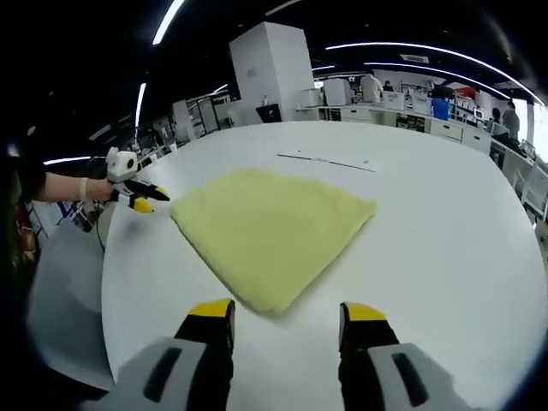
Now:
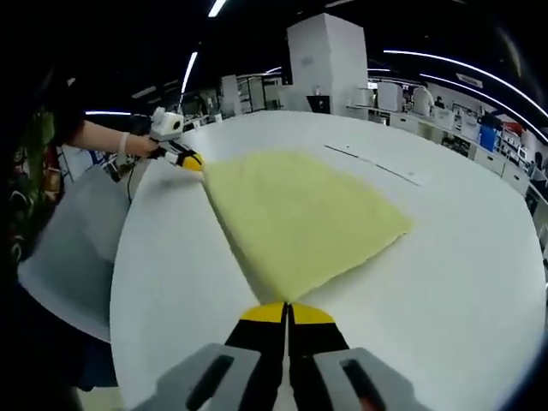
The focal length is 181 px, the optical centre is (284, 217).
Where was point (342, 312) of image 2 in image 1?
[321, 310]
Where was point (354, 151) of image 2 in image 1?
[306, 154]
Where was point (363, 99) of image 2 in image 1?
[311, 100]
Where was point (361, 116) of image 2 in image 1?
[312, 117]
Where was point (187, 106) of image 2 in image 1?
[142, 140]
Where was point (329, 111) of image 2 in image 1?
[279, 119]
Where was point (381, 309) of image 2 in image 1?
[360, 298]
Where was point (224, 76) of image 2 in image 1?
[175, 103]
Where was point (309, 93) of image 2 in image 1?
[258, 105]
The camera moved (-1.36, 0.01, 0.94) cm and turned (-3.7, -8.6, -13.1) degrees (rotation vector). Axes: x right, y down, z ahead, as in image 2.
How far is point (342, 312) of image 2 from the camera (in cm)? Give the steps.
Same point in image 1: (321, 310)
Lens distortion: too large to triangulate
Depth by eye ≈ 13.8 cm
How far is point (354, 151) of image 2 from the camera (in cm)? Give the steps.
Same point in image 1: (306, 154)
Lens distortion: too large to triangulate
Depth by eye ≈ 44.8 cm
